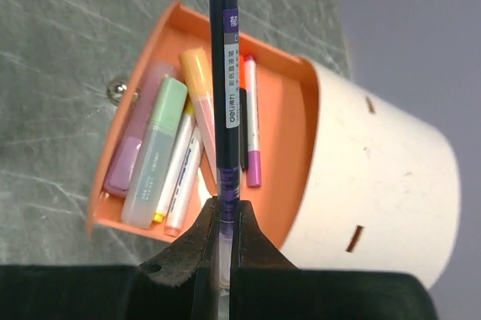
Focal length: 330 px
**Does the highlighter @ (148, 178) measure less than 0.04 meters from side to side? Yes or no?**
Yes.

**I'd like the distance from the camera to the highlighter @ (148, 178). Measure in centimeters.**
24.2 centimeters.

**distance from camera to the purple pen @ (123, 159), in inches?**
9.8 inches.

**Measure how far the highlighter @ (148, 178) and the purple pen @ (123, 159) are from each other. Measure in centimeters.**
2.5 centimeters.

